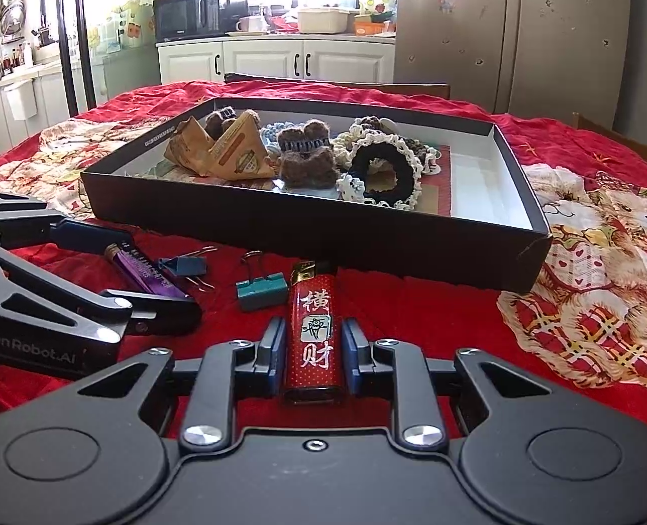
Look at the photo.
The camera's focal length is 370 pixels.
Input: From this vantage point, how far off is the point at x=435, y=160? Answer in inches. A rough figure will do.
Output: 12 inches
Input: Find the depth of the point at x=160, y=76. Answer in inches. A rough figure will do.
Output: 77 inches
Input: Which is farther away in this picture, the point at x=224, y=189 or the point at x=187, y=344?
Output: the point at x=224, y=189
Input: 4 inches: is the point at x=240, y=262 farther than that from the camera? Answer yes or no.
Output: yes
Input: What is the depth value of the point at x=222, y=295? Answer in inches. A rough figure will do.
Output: 8 inches
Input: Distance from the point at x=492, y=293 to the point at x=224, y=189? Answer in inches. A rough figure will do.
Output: 6 inches
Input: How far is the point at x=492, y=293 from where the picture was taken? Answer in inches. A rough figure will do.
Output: 8 inches
